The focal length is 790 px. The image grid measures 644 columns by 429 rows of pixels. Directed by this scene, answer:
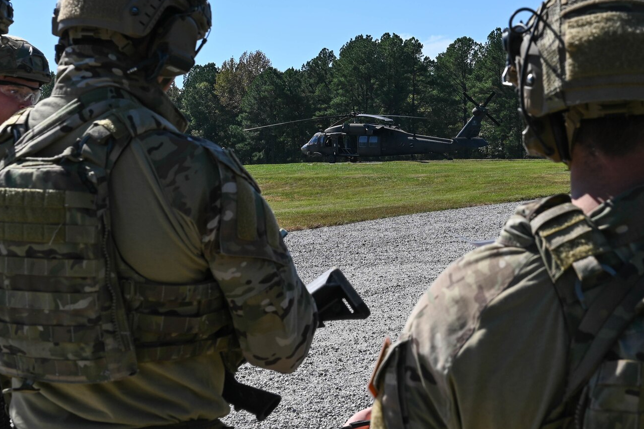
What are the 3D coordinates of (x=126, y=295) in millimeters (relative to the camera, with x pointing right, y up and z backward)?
(-572, -236, -2313)

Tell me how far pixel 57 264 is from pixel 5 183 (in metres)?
0.30

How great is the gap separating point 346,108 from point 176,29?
2959 inches

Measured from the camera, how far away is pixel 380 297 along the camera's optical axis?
982 centimetres

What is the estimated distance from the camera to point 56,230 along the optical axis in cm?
227

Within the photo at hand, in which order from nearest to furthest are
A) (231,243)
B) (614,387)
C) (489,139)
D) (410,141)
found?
(614,387)
(231,243)
(410,141)
(489,139)

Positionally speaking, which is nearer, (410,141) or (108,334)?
(108,334)

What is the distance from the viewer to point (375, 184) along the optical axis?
27.7 metres

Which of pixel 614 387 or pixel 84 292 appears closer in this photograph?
pixel 614 387

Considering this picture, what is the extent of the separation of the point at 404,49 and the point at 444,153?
28.9 m

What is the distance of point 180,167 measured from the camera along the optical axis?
227 centimetres

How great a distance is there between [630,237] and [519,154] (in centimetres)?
6899

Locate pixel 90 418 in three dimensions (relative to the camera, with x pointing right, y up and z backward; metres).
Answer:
(-0.68, -0.60, -2.35)

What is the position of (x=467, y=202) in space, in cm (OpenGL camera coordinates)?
(374, 31, -2014)

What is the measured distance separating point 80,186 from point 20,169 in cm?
23

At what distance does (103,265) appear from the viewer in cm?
228

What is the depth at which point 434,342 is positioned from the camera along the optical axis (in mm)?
1582

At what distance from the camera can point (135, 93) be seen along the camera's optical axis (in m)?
2.47

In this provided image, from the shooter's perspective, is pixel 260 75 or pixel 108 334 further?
pixel 260 75

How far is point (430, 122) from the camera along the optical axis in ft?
248

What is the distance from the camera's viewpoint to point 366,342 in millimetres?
7830

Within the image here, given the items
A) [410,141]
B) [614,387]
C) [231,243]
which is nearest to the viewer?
[614,387]

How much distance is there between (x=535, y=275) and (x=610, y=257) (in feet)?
0.48
